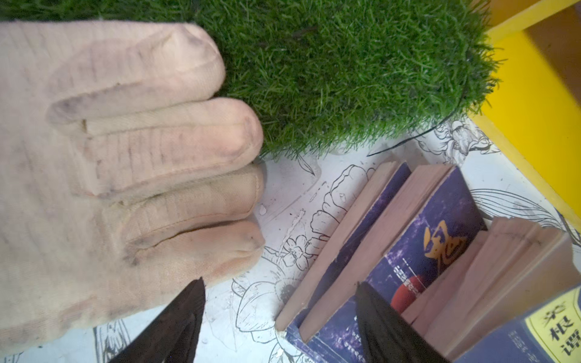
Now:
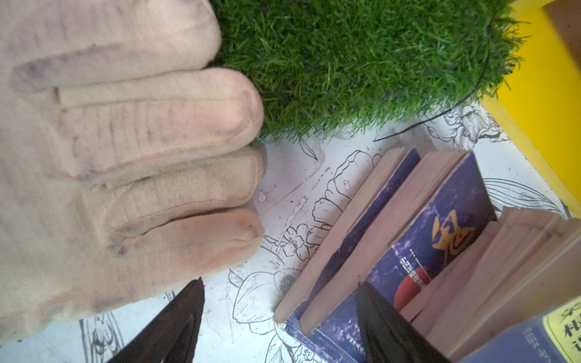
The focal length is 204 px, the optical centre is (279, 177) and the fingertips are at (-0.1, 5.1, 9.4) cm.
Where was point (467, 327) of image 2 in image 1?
[458, 332]
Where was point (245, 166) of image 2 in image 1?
[247, 182]
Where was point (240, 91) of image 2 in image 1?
[242, 118]
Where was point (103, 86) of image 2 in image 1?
[124, 117]
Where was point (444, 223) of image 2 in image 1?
[434, 233]
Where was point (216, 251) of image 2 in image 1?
[220, 261]
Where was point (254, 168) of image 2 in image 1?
[255, 184]
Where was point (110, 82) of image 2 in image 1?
[130, 113]
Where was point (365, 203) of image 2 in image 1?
[360, 215]
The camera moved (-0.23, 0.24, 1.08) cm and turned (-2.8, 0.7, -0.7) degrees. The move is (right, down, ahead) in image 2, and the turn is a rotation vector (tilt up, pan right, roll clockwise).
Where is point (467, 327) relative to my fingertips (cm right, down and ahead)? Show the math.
Same point in image 1: (458, 332)
Lens distortion: small
Without the rotation = (458, 332) rotated by (2.8, -0.7, 0.7) degrees = (446, 317)
Parallax in x = 446 − 467 = -21 px
Pixels from centre = 446 − 279 = 167 px
Depth = (focal length × move right − pixels from centre × move ahead) / parallax = (204 × (-0.23) − 167 × 1.08) / (-21) = (-46.92 − 180.36) / (-21) = -227.28 / (-21) = 10.8 cm
Right of the camera ≈ 10.0 cm
Down from the camera ≈ 7.5 cm
From the fingertips = (right, down, depth) − fingertips = (10.0, 7.5, 10.8) − (-0.1, 5.1, 9.4) = (10.1, 2.4, 1.4) cm
Between the fingers? no
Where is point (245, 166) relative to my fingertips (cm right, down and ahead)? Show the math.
Same point in image 1: (247, 182)
Lens distortion: small
Without the rotation = (247, 182) rotated by (2.8, -0.7, 0.7) degrees = (244, 172)
Parallax in y = 172 − 166 = 6 px, too small to triangulate
Depth ≈ 11.6 cm
Right of the camera = (x − centre x) × depth / focal length = (245 − 279) × 11.6 / 204 = -1.9 cm
Down from the camera = (y − centre y) × depth / focal length = (166 − 177) × 11.6 / 204 = -0.6 cm
From the fingertips = (right, down, depth) − fingertips = (-1.9, -0.6, 11.6) − (-0.1, 5.1, 9.4) = (-1.8, -5.7, 2.2) cm
Between the fingers? no
